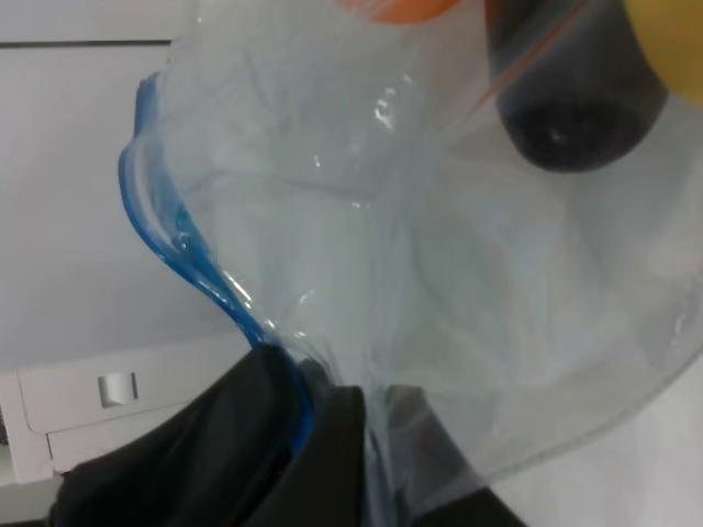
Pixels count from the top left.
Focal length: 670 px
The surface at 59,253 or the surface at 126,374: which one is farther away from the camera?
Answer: I think the surface at 126,374.
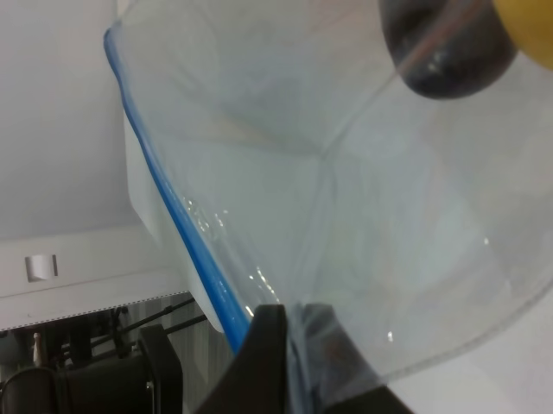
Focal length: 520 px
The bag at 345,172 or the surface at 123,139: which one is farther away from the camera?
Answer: I think the surface at 123,139.
